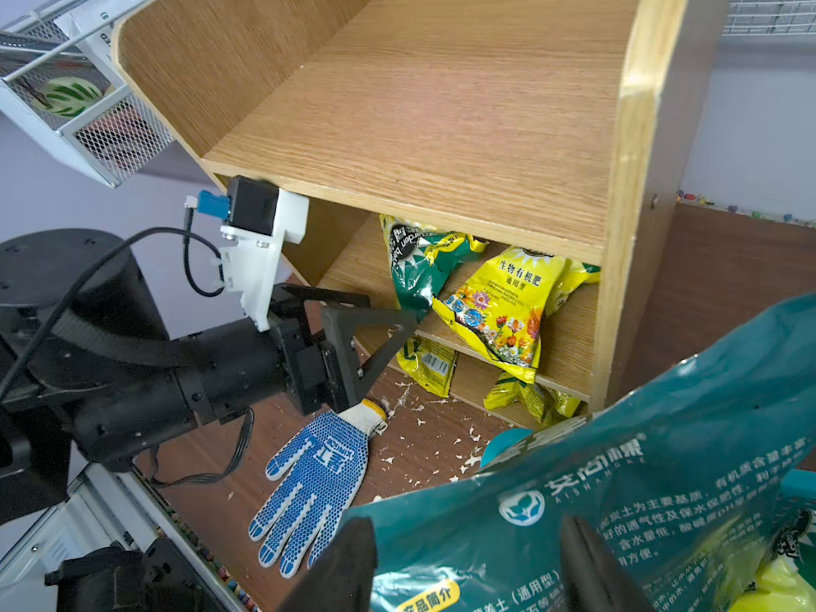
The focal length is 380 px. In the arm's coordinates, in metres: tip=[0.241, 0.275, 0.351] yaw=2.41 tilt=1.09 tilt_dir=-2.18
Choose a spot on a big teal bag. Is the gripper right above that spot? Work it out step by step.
Big teal bag: at (457, 606)
Spot straight below the gripper: (494, 564)
Gap right in the picture ≈ -0.016 m
Gap up in the picture ≈ -0.012 m
Picture right, in the arm's axes = (cos(yaw), sin(yaw)) = (cos(2.41), sin(2.41)) = (-0.744, 0.668)
Picture up, in the arm's axes = (-sin(yaw), cos(yaw)) = (-0.668, -0.744)
Move = gap right × picture right + gap up × picture up = -0.016 × (-0.744, 0.668) + (-0.012) × (-0.668, -0.744) = (0.020, -0.002) m
New position = tip + move = (0.241, 0.275) + (0.020, -0.002) = (0.261, 0.273) m
Length of the move = √(0.020² + (-0.002)²) = 0.02010 m
Lined up (within 0.02 m)? 0.02010 ≥ 0.02, so no
